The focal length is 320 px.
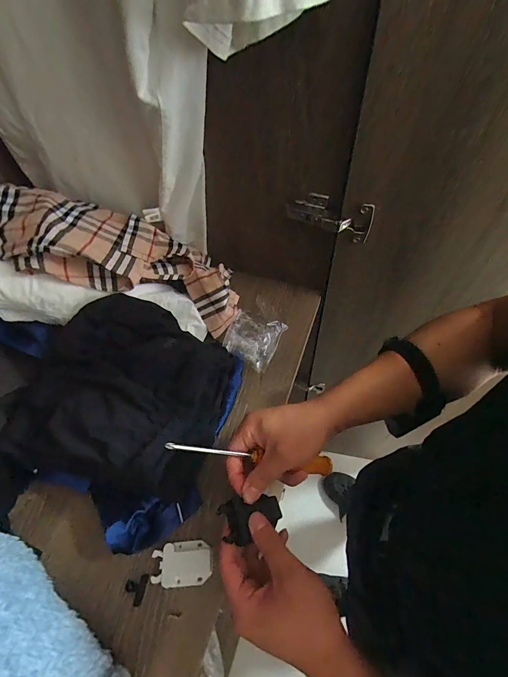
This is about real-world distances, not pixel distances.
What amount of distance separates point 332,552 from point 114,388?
3.966 ft

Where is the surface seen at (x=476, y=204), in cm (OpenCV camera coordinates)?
(26.8, -16.2, 39.0)

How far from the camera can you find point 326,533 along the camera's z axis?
4.177 ft

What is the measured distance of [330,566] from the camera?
119.3 centimetres

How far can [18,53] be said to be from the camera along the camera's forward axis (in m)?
0.374

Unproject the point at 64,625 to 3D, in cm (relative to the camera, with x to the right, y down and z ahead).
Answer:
(-15.9, 24.0, 27.1)

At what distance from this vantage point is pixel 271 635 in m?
0.260

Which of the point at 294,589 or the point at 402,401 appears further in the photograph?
the point at 402,401

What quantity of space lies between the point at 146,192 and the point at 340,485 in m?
1.256

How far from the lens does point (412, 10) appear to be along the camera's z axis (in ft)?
0.893

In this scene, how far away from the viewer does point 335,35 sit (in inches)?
11.94

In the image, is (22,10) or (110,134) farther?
(110,134)

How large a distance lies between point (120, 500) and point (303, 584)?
243 mm

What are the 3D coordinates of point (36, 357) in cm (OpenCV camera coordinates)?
(-30.5, 2.7, 45.4)

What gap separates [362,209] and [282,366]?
0.252 meters

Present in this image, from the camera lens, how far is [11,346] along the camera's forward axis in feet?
1.463

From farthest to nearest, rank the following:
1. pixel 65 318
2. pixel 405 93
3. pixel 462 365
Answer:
pixel 65 318
pixel 462 365
pixel 405 93

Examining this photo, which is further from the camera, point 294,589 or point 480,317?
point 480,317

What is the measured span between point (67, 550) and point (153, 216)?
479 mm

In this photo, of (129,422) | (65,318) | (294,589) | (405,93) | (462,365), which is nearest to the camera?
(294,589)

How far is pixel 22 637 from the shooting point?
0.237 metres

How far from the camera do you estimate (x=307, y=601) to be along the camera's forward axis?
26.5cm

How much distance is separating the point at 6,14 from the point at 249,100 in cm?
26.9
